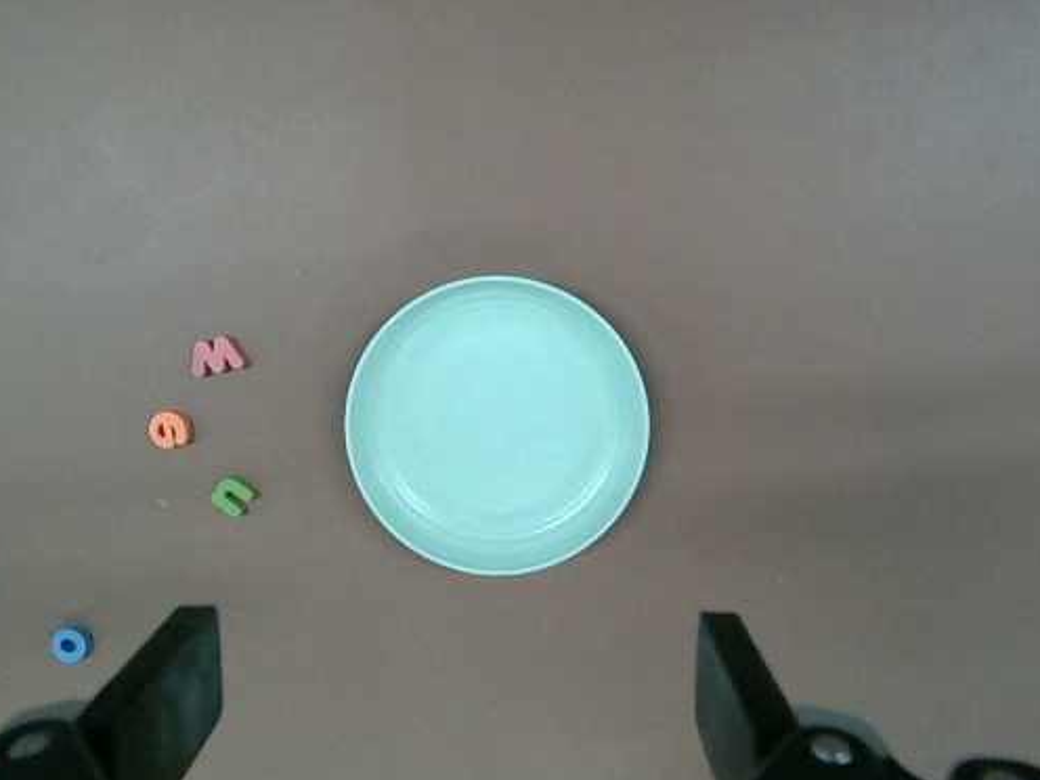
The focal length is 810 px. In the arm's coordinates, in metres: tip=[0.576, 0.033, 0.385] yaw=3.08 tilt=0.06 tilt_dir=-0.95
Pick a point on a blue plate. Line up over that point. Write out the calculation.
Blue plate: pixel (497, 403)
Spot straight below the gripper: (518, 382)
Offset right in the picture ≈ -0.014 m
Offset up in the picture ≈ -0.015 m
Picture right, in the arm's axes = (cos(yaw), sin(yaw)) = (cos(3.08), sin(3.08)) = (-0.998, 0.062)
Picture up, in the arm's axes = (-sin(yaw), cos(yaw)) = (-0.062, -0.998)
Move = offset right × picture right + offset up × picture up = -0.014 × (-0.998, 0.062) + (-0.015) × (-0.062, -0.998) = (0.015, 0.014) m
Target = tip + move = (0.576, 0.033) + (0.015, 0.014) = (0.591, 0.047) m
Distance to move = √(0.015² + 0.014²) = 0.021 m
Already lined up (within 0.02 m)? 0.021 ≥ 0.02, so no
